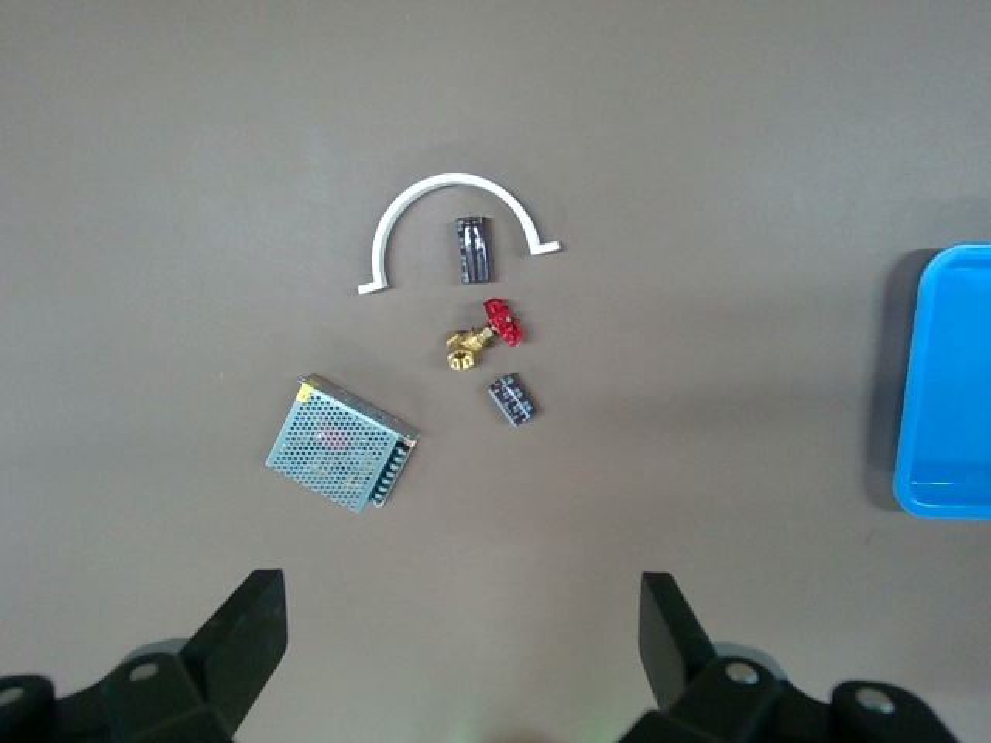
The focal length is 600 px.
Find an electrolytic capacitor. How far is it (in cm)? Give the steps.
Position in the image: (511, 401)
Opposite edges: (498, 378), (527, 422)
Apparent size = sqrt((527 - 498)^2 + (422 - 378)^2) = 53 px
Physical size: about 5.3 cm
Depth = focal length * physical size / apparent size = 600 * 5.3 / 53 = 60.0 cm
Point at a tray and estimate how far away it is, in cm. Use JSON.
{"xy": [948, 386], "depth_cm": 58.4}
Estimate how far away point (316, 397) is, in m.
0.598
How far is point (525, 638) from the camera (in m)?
0.676
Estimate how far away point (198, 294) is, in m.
0.623
